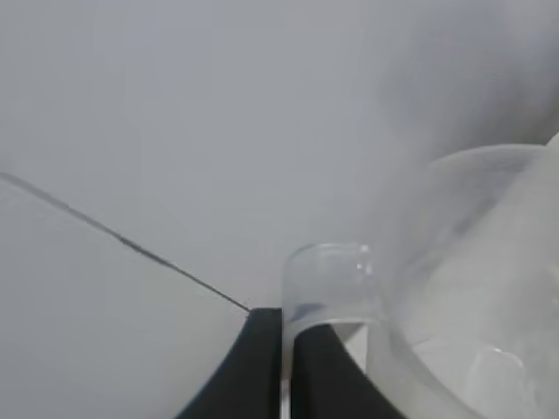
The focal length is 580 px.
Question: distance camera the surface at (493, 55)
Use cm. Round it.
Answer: 48 centimetres

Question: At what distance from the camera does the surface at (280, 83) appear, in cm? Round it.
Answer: 46 centimetres

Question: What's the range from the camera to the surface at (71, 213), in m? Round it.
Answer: 0.48 metres

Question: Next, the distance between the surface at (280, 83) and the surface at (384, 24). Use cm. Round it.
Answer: 9 centimetres

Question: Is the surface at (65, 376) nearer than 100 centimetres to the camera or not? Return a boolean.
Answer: true

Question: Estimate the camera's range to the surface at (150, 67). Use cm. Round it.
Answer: 44 centimetres

